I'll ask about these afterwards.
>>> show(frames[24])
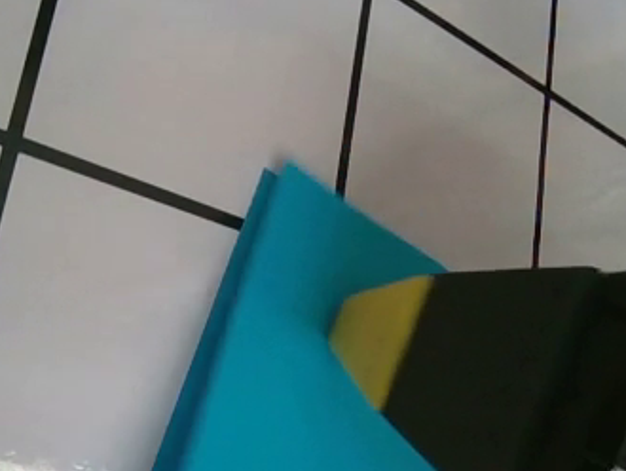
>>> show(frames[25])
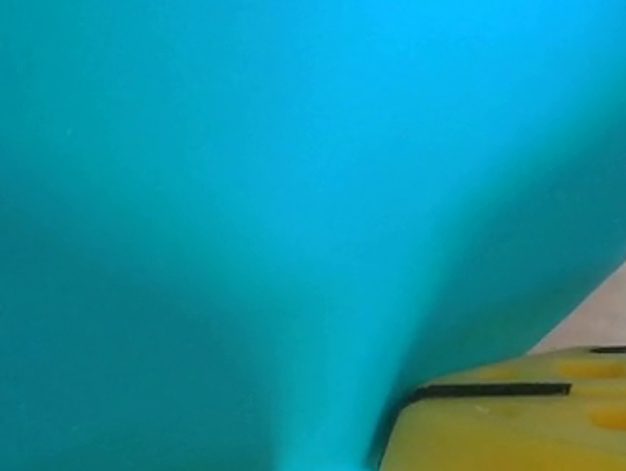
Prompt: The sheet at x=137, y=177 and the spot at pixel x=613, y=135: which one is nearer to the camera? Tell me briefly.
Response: That's the sheet at x=137, y=177.

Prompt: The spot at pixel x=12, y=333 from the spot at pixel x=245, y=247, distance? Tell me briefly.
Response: The distance is about 3 centimeters.

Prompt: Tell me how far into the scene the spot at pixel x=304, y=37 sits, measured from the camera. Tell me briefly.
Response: It's 9 centimeters away.

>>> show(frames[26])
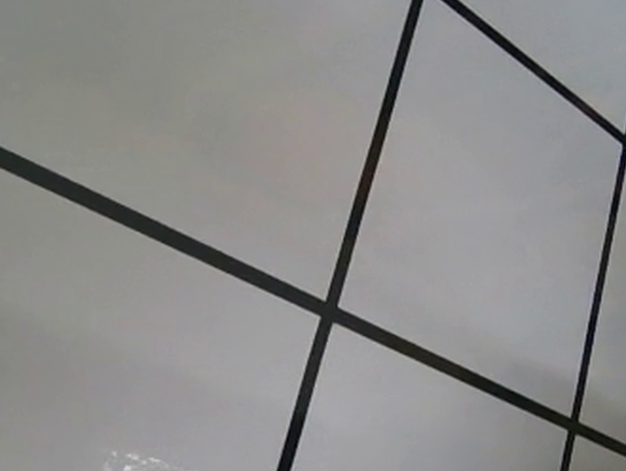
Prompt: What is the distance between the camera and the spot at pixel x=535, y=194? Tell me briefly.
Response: Roughly 24 centimeters.

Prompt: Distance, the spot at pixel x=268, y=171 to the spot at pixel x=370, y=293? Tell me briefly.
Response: Somewhere around 4 centimeters.

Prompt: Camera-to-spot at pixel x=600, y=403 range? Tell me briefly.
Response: Roughly 24 centimeters from the viewpoint.

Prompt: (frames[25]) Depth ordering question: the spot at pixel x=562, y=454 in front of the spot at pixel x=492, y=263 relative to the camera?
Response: Yes.

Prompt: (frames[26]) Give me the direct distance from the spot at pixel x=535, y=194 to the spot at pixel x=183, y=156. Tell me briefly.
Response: I get 12 centimeters.

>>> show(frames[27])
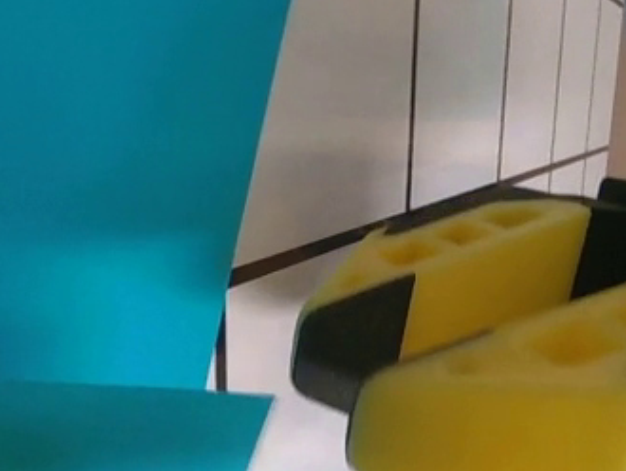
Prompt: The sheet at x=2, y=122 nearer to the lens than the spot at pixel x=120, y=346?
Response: Yes.

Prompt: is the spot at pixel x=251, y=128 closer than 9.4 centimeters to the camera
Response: No.

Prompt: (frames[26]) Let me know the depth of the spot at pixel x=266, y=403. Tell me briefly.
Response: Roughly 17 centimeters.

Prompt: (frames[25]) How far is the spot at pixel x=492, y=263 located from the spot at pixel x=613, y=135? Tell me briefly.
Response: Straight line: 4 centimeters.

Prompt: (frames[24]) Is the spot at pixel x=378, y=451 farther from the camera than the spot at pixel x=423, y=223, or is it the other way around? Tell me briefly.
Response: The spot at pixel x=423, y=223 is the farther one.

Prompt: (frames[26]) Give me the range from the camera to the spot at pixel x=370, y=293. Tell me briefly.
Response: That's 19 centimeters.

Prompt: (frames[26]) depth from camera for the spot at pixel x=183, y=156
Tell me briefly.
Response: It's 17 centimeters away.

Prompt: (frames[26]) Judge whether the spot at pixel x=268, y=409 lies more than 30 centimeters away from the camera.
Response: No.

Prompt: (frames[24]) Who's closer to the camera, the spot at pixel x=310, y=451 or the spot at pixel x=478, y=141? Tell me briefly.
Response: Looks like the spot at pixel x=310, y=451.

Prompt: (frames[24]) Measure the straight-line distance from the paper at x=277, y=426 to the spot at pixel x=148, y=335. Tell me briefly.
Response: roughly 5 centimeters

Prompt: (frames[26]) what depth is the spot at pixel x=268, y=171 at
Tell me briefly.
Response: Somewhere near 18 centimeters.

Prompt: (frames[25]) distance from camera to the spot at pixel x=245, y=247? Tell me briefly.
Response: Close to 8 centimeters.

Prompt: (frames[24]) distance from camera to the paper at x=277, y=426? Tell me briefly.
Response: It's about 21 centimeters away.

